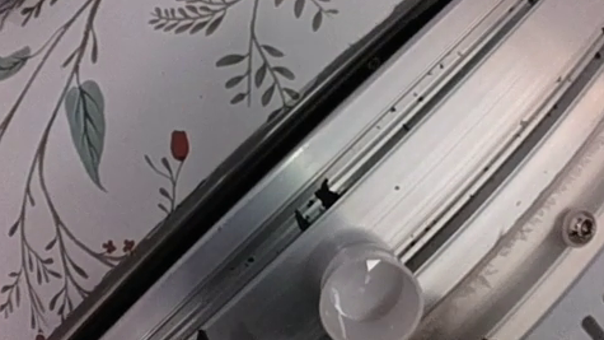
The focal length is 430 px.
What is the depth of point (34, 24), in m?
0.119
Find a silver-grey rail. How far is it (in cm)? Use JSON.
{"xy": [510, 101], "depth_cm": 12.0}
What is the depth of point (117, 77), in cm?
11.9
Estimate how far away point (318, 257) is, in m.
0.116
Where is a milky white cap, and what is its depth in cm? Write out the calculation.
Position in the image: (369, 298)
Opposite edges: (331, 338), (404, 265)
Apparent span = sqrt((404 - 331)^2 + (338 - 265)^2) = 103 px
Physical span ≈ 2.8 cm
Depth = focal length * physical span / apparent span = 430 * 2.8 / 103 = 11.7 cm
